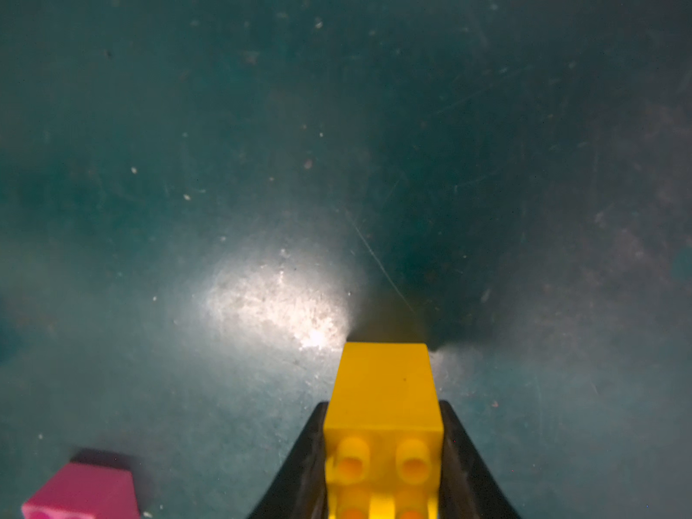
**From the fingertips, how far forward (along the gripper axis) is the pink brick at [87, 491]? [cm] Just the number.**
1.0

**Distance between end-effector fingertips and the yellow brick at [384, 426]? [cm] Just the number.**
2.3

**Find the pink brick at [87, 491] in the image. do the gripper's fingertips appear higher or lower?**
higher

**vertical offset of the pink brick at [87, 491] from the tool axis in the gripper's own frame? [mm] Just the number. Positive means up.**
-61

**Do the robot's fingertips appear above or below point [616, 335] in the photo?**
below

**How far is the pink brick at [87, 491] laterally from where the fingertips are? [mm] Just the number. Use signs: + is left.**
+131

